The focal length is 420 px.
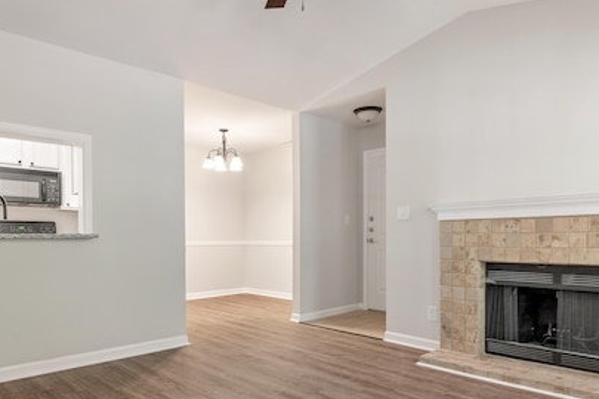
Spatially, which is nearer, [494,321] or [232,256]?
[494,321]

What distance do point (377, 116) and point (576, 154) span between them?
2537 millimetres

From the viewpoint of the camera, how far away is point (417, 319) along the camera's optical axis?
3888 millimetres

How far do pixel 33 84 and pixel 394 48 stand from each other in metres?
3.15

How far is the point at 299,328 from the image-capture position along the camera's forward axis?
4646 mm

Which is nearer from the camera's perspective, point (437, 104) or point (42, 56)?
point (42, 56)

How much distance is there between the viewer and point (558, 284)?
10.5ft

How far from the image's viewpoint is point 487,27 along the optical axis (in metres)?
3.73

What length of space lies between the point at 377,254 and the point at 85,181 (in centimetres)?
382

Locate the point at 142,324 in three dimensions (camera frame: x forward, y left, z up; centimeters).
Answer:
(371, 143, -115)

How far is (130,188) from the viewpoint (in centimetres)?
375

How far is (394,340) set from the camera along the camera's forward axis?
4025 millimetres

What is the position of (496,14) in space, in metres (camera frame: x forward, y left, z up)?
(3.68, -1.62, 1.51)

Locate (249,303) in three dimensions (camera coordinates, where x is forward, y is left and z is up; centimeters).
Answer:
(649, 80, -166)

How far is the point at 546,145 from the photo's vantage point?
10.9ft

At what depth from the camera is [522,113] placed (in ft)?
11.4

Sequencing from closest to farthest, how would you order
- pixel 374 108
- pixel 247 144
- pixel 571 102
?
pixel 571 102, pixel 374 108, pixel 247 144

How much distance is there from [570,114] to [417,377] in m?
2.26

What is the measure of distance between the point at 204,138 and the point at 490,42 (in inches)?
173

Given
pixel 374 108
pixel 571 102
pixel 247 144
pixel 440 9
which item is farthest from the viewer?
pixel 247 144

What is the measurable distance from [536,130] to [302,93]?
8.03 ft

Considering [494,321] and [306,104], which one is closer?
[494,321]

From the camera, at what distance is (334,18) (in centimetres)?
372
